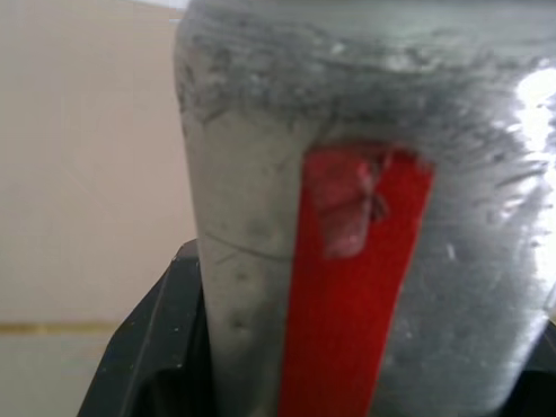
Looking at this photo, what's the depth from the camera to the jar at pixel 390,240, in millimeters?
58
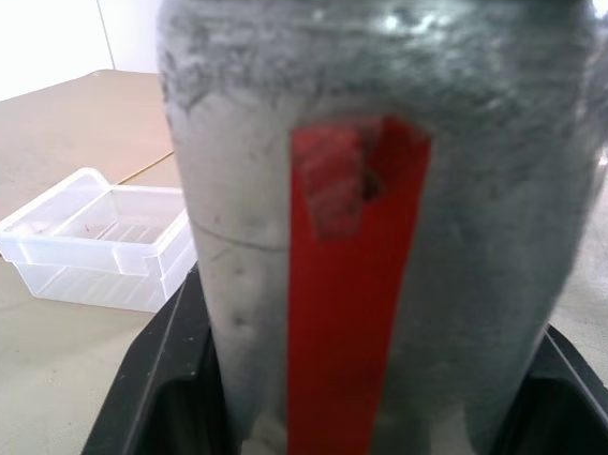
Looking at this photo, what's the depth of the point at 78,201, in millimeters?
269
